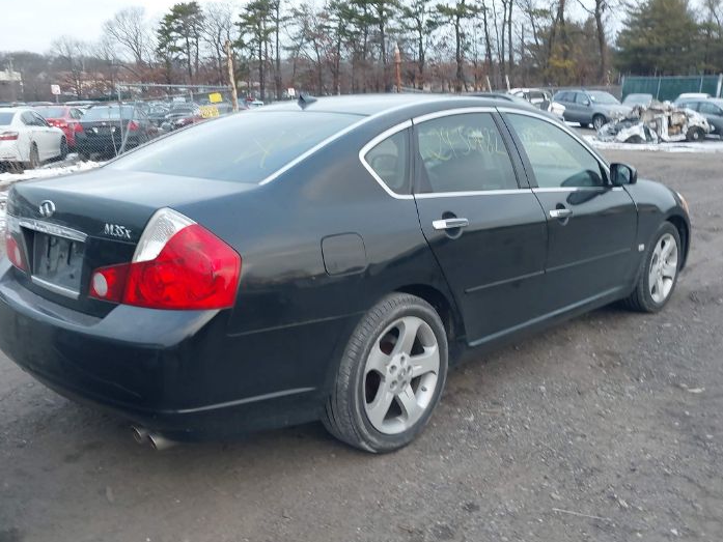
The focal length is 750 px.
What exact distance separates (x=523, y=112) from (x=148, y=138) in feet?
42.1

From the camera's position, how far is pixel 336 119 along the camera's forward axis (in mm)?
3656

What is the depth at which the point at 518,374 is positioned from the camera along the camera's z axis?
14.3 feet

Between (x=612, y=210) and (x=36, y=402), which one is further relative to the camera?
(x=612, y=210)

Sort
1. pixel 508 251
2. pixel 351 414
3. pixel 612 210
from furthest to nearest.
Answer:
pixel 612 210, pixel 508 251, pixel 351 414

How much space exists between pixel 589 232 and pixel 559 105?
87.1 feet

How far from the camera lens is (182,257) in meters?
2.72

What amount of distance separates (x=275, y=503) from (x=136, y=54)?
4541cm

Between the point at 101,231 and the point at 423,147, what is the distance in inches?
62.7

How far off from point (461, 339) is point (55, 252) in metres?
1.95

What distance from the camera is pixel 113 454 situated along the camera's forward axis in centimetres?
340

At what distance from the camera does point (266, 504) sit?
306cm

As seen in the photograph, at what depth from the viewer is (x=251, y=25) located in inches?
1662

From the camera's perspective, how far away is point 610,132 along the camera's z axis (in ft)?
80.2

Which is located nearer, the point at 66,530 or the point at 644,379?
the point at 66,530

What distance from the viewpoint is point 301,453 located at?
11.3 ft

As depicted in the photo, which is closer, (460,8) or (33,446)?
(33,446)

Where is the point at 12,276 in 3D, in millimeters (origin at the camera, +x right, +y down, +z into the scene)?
(-1590, 24, 3386)

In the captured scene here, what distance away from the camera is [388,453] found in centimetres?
342

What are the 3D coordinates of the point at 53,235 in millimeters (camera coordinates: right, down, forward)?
(-1291, -148, 3109)

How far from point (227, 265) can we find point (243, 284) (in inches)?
3.6

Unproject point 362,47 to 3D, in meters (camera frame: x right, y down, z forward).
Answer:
(0.05, -11.92, 39.54)

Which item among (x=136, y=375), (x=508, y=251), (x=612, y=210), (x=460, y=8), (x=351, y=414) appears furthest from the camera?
(x=460, y=8)
